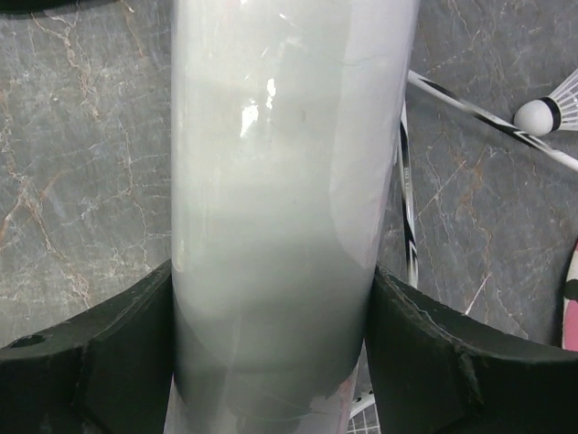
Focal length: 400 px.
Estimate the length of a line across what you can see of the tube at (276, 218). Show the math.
Physical span ≈ 5.7 cm
Endpoints: (172, 218), (383, 220)
Apparent span = sqrt((383 - 172)^2 + (220 - 218)^2) = 211 px
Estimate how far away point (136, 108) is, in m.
0.243
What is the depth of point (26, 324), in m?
0.236
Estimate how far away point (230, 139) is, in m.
0.089
